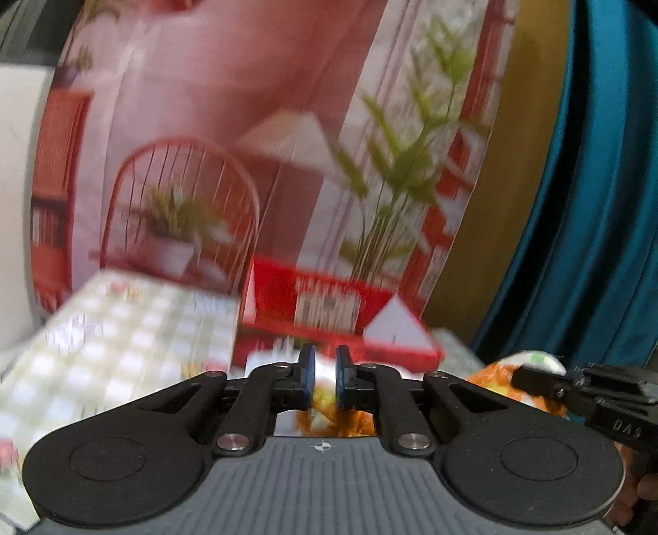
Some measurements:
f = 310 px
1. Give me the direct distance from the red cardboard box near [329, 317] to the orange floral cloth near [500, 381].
Around 44.3 cm
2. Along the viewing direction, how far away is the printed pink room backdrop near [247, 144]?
Around 63.8 cm
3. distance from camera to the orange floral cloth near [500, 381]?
Around 20.1 cm
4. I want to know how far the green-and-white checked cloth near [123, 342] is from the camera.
Around 41.1 cm
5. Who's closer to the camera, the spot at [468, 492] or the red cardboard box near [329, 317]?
The spot at [468, 492]
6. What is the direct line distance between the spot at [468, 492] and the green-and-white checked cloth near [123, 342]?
Around 50.8 cm
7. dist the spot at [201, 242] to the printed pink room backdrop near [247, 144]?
Around 25.9 cm
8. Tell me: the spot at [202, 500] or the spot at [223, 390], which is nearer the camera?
The spot at [202, 500]
